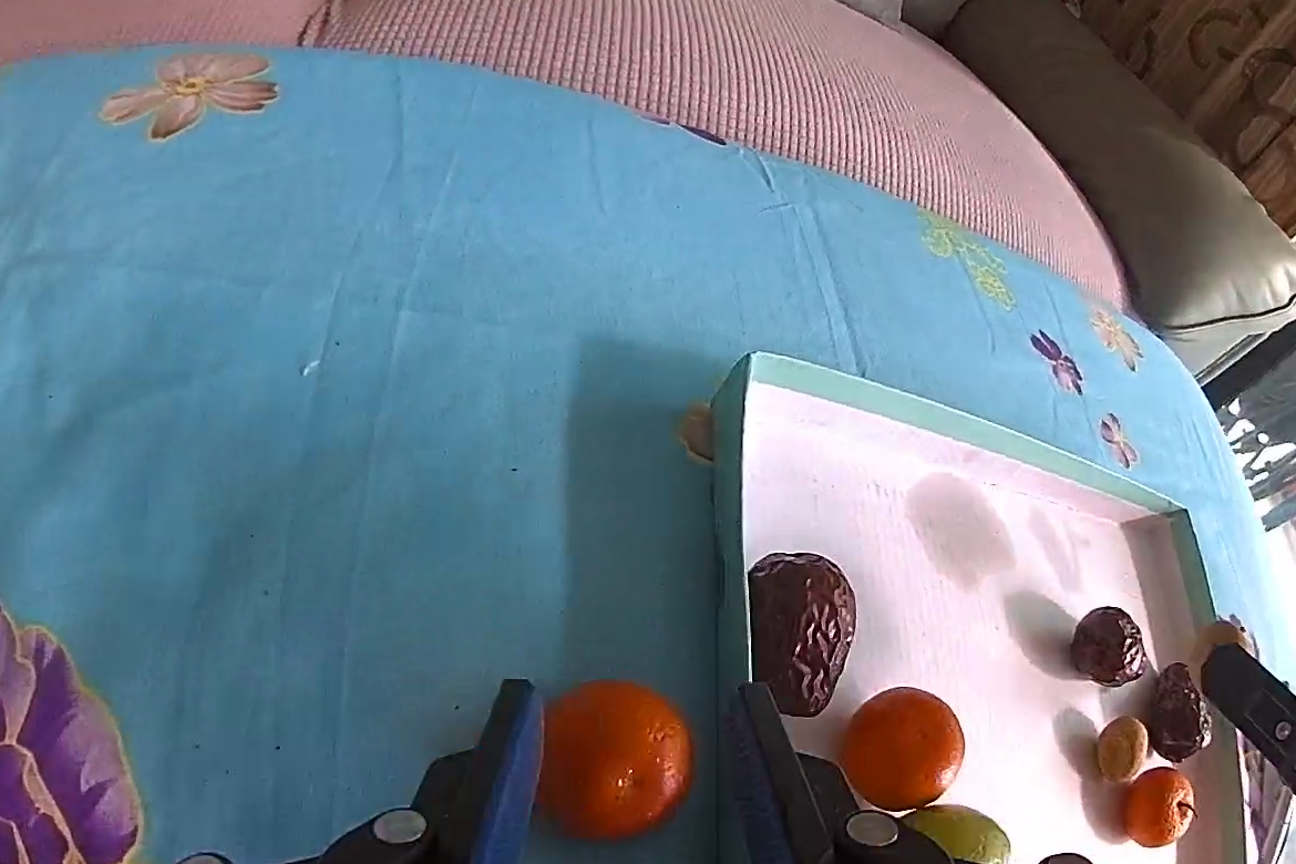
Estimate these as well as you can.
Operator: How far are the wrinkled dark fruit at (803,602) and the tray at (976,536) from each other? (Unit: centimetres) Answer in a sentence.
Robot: The distance from the wrinkled dark fruit at (803,602) to the tray at (976,536) is 12.6 cm.
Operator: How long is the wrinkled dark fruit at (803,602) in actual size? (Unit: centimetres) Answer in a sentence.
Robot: End to end, the wrinkled dark fruit at (803,602) spans about 4.5 cm.
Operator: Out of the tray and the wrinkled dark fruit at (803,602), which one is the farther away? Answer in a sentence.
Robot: Between the tray and the wrinkled dark fruit at (803,602), the greater distance from the camera belongs to the tray.
